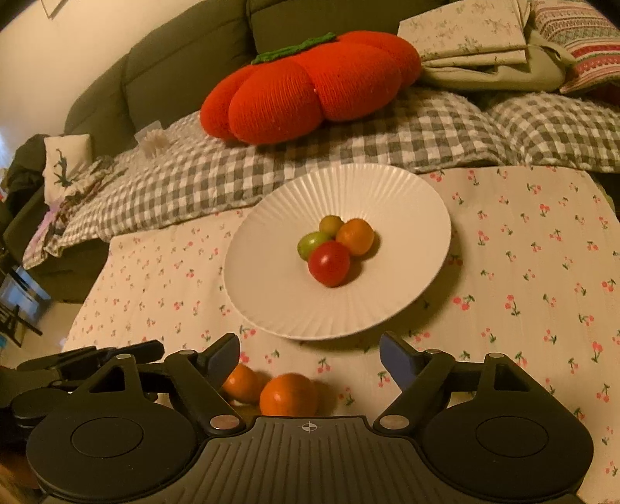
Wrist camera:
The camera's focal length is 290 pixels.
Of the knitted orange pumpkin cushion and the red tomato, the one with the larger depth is the knitted orange pumpkin cushion.
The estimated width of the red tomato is 3.5 centimetres.
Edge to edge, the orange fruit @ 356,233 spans 3.3 centimetres.
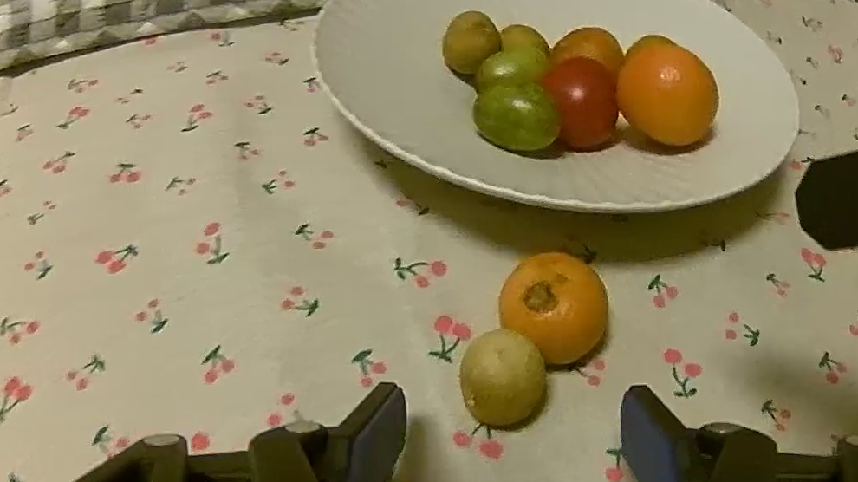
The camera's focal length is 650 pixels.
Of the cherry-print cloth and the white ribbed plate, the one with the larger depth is the white ribbed plate.
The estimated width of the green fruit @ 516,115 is 3.2 centimetres.
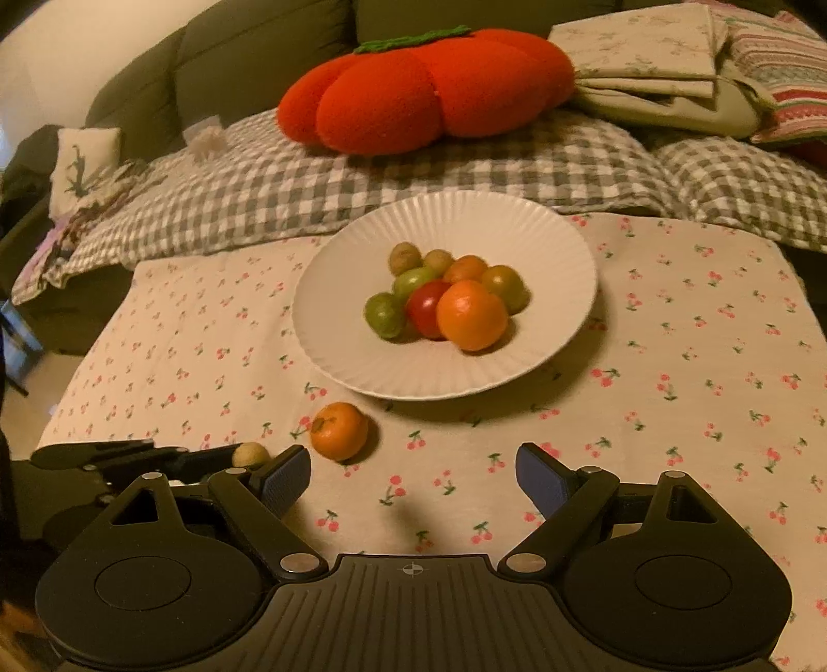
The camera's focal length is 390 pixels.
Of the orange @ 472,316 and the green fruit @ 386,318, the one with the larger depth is the green fruit.
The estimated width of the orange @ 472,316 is 4.2 centimetres.
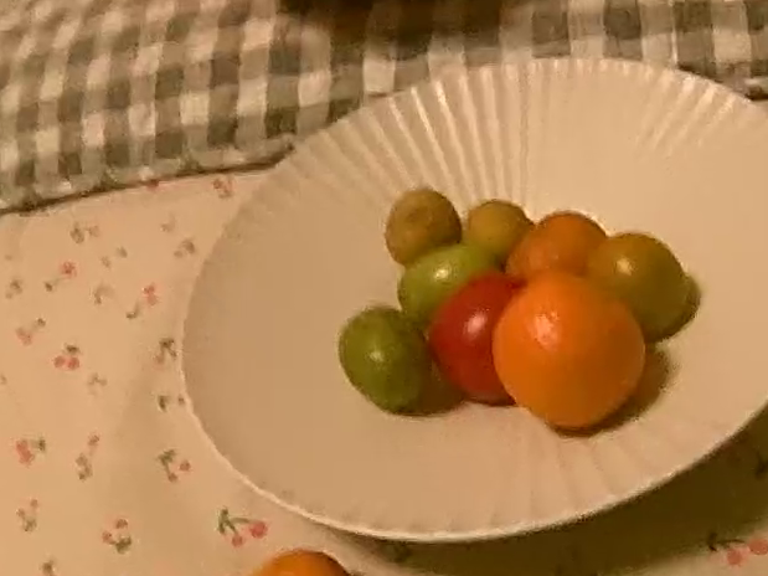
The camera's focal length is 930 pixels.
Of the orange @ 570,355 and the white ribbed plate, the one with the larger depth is the white ribbed plate.
